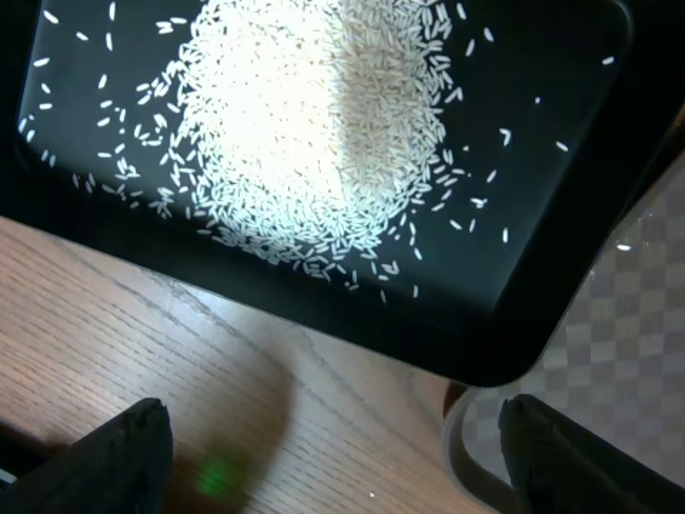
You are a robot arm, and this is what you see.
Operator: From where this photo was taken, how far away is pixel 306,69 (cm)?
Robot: 20
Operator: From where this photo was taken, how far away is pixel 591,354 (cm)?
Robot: 25
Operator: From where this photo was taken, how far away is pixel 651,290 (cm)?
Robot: 24
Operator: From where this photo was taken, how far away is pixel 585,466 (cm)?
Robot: 7
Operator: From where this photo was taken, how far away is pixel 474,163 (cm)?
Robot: 22
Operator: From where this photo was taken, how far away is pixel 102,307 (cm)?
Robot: 24
